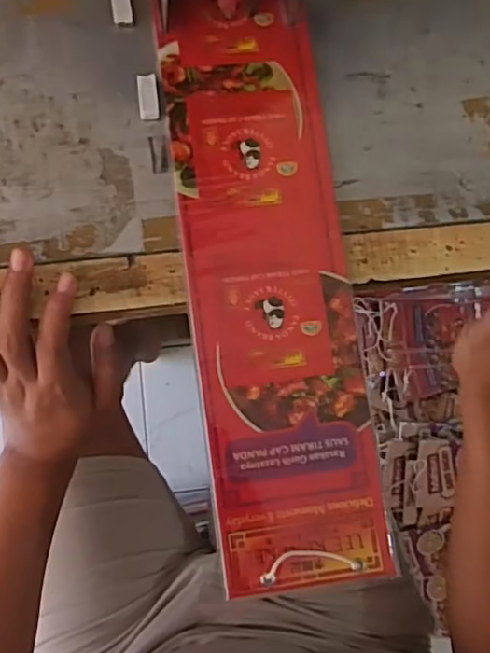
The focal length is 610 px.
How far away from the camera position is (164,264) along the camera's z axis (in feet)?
1.303

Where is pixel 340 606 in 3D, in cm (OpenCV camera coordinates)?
(8.5, 24.9, 53.5)

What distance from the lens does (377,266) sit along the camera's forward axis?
0.413 m

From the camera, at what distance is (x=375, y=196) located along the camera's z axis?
41.7cm

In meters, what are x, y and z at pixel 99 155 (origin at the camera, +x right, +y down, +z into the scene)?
(-0.095, -0.111, 0.400)

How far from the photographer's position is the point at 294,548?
367mm

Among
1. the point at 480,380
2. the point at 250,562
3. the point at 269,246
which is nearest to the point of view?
the point at 250,562

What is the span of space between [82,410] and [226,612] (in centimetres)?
24.3

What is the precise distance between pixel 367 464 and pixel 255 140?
223 millimetres

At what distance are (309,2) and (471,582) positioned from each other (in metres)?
0.467

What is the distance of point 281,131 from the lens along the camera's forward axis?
414mm

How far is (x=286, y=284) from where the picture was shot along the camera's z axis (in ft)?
1.301

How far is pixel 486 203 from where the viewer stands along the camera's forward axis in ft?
1.391

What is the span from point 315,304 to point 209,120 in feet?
0.459

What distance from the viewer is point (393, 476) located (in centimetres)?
113.0

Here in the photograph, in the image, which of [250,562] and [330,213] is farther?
[330,213]

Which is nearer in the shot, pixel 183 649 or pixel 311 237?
pixel 311 237

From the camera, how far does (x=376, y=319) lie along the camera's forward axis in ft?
4.131

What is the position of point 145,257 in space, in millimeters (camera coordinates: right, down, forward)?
(-65, -45, 396)

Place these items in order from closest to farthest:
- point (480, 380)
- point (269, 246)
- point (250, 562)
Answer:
point (250, 562) → point (269, 246) → point (480, 380)

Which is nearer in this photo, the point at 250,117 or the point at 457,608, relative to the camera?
the point at 250,117

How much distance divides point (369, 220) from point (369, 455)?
15.5cm

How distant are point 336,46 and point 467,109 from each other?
0.332 feet
